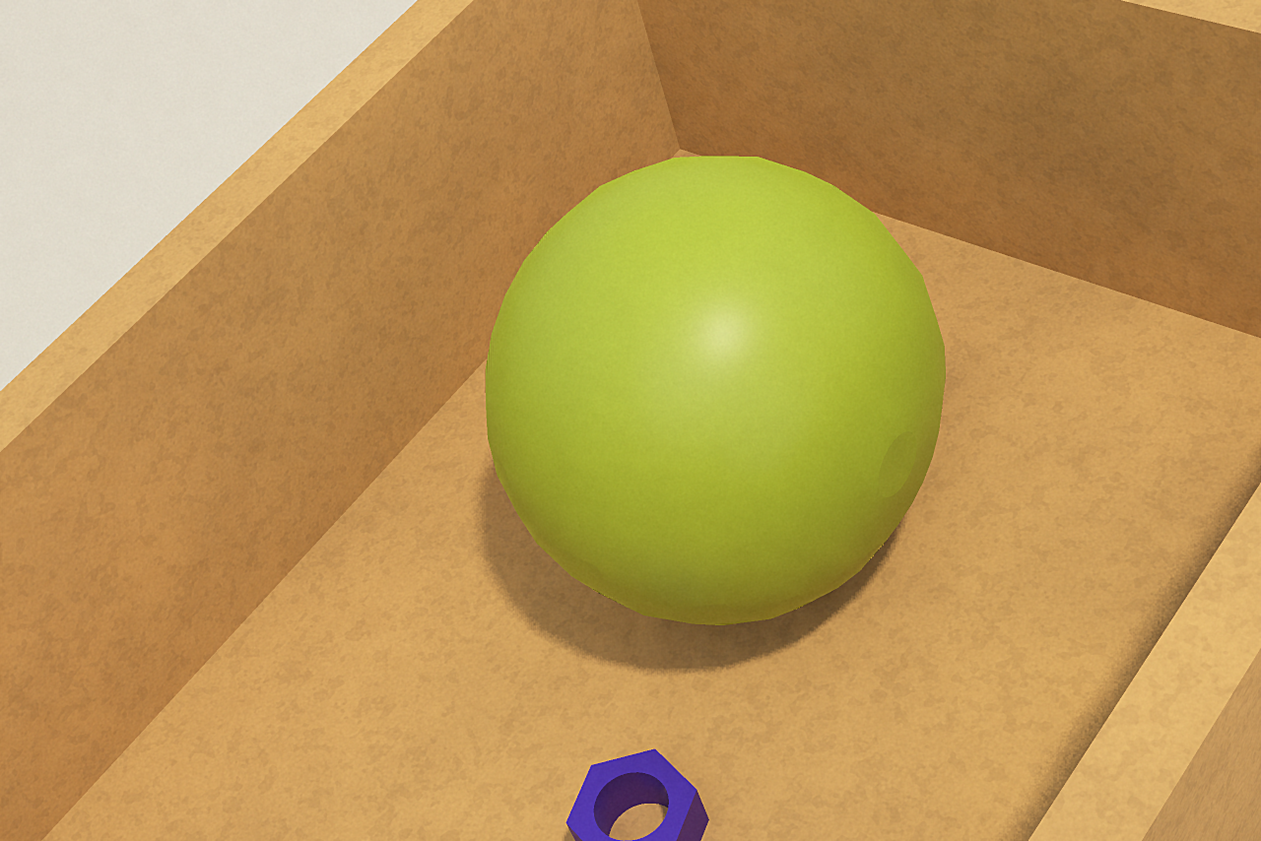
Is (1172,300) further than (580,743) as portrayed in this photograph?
Yes

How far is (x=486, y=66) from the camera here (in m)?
0.379

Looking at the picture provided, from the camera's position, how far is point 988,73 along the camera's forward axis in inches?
14.10

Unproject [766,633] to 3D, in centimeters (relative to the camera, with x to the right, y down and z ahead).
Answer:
(2.4, 3.8, 34.7)

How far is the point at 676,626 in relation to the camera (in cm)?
35.3

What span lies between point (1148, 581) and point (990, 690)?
0.112 feet

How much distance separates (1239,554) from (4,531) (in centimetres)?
19.6

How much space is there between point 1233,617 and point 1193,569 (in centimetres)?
9.4

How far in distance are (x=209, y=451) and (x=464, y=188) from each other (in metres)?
0.074

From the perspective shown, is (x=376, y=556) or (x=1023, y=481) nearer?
(x=1023, y=481)

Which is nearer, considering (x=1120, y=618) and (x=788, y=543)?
(x=788, y=543)

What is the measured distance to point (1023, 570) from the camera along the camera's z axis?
343mm

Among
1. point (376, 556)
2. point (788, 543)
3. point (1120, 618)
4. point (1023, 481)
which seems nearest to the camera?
point (788, 543)

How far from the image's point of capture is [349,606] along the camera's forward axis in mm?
374

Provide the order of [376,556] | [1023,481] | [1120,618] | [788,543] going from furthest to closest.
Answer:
[376,556] > [1023,481] > [1120,618] > [788,543]

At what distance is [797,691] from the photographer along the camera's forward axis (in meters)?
0.338

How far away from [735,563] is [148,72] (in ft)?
0.913

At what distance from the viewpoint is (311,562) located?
1.259ft

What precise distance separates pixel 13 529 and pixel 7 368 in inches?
5.26

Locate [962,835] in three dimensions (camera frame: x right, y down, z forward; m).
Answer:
(0.053, 0.066, 0.312)

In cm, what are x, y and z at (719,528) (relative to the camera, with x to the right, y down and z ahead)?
(1.4, 1.7, 30.1)

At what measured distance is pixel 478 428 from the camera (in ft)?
1.302

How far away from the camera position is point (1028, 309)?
383mm
